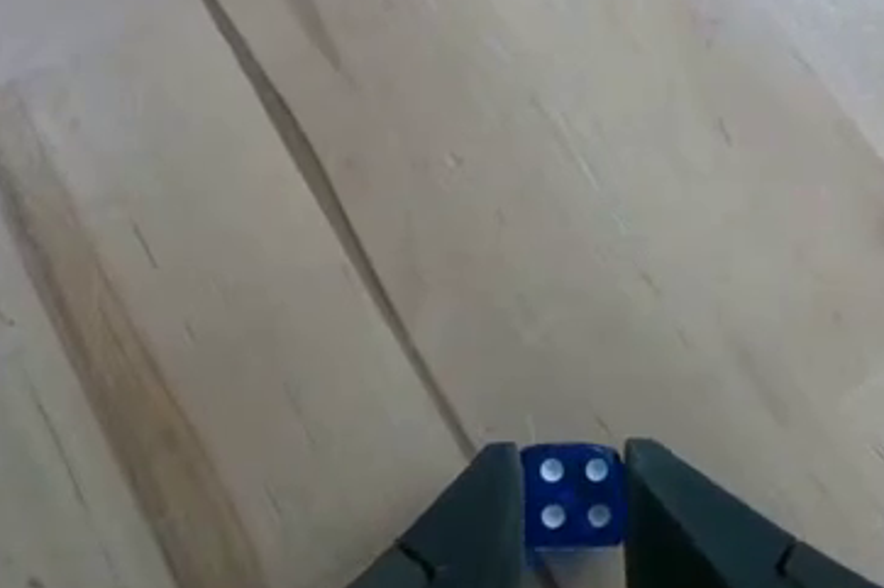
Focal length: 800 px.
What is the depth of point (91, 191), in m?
0.124
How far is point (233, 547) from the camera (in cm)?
11.1
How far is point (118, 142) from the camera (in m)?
0.127
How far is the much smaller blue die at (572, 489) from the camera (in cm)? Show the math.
True size ≈ 1.4 cm
Endpoints: (572, 445), (572, 550)
Size in the image = 550 − 445 = 105 px
Depth = focal length × true size / size in the image = 800 × 1.4 / 105 = 10.7 cm
